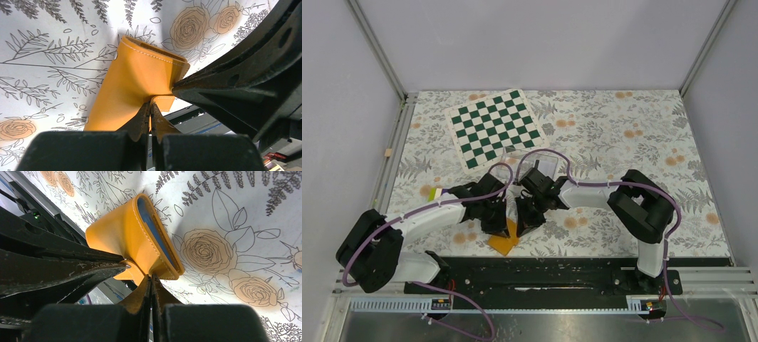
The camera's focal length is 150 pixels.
Q: How much distance separates the camera from the holder at (x=124, y=238)?
a) 0.08 metres
b) 0.21 metres
c) 0.13 metres
d) 0.33 metres
A: c) 0.13 metres
Q: What's the depth of the spot at pixel (x=140, y=205) in this frame?
a) 0.11 metres
b) 0.07 metres
c) 0.18 metres
d) 0.04 metres
A: a) 0.11 metres
Q: Check: the spot at pixel (x=103, y=302) nearer than 0.98 metres to camera?
a) No
b) Yes
A: b) Yes
Q: hey which is further back, the spot at pixel (x=66, y=180) or the spot at pixel (x=50, y=256)
a) the spot at pixel (x=66, y=180)
b) the spot at pixel (x=50, y=256)
A: a) the spot at pixel (x=66, y=180)
Q: I'm checking: the spot at pixel (x=174, y=192) further than 0.17 metres from the camera?
a) Yes
b) No
A: b) No
